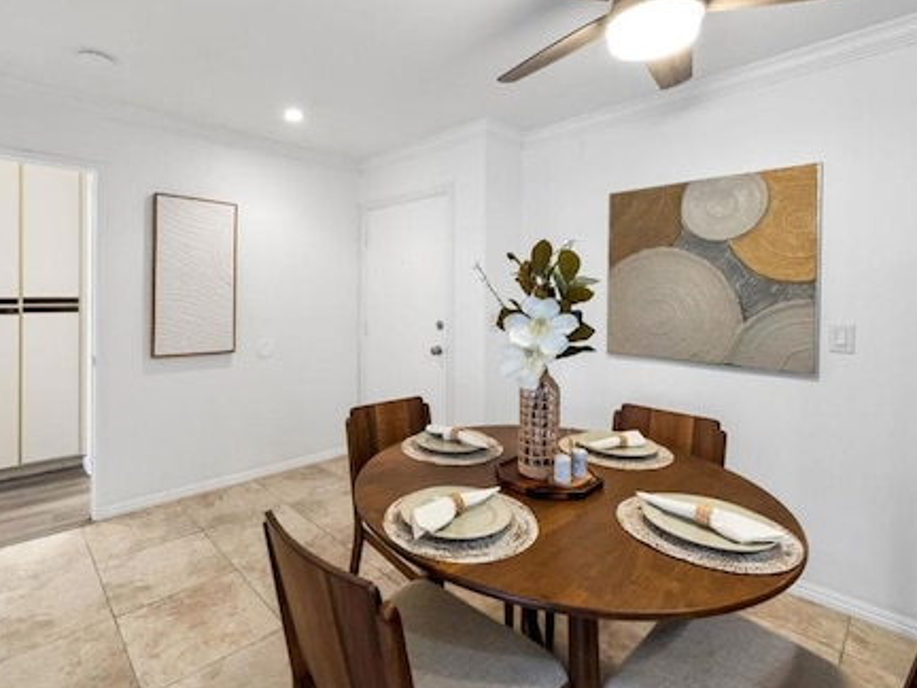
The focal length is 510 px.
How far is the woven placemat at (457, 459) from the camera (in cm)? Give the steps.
Edge pixels: (400, 449), (502, 453)
Physical span ~ 34.4 cm
Span in the image = sqrt((502 - 400)**2 + (453 - 449)**2) = 102 px
Depth = focal length * physical span / span in the image = 510 * 34.4 / 102 = 172.0 cm
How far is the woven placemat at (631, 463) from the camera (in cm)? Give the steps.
Edge pixels: (589, 463), (674, 455)
Physical span ~ 27.9 cm
Span in the image = sqrt((674 - 589)**2 + (463 - 455)**2) = 85 px
Depth = focal length * physical span / span in the image = 510 * 27.9 / 85 = 167.4 cm
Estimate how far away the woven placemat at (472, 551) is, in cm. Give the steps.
Edge pixels: (388, 537), (539, 527)
Physical span ~ 33.4 cm
Span in the image = sqrt((539 - 388)**2 + (537 - 527)**2) = 151 px
Depth = focal length * physical span / span in the image = 510 * 33.4 / 151 = 112.8 cm
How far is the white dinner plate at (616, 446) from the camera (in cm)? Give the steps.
Edge pixels: (575, 444), (655, 444)
Physical span ~ 26.8 cm
Span in the image = 655 - 575 = 80 px
Depth = focal length * physical span / span in the image = 510 * 26.8 / 80 = 170.8 cm
